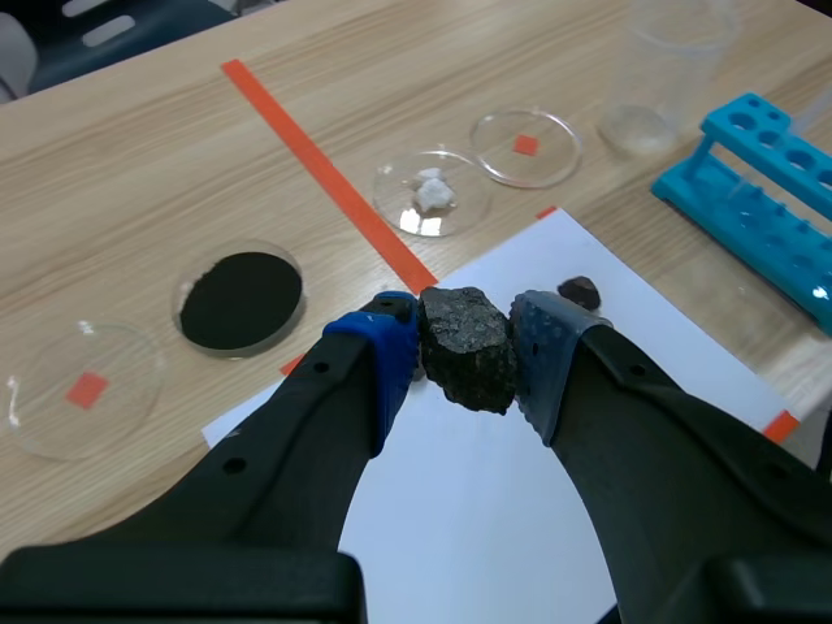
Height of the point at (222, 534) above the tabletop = 224 millimeters
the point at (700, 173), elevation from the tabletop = 16 millimeters
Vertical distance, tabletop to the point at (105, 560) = 237 millimeters
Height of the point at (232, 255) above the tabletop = 0 millimeters
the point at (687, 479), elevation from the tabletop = 212 millimeters
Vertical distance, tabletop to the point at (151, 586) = 239 millimeters
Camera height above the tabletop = 295 millimeters
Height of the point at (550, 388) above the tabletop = 178 millimeters
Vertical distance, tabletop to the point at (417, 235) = 0 millimeters
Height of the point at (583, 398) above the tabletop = 188 millimeters
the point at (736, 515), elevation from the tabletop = 219 millimeters
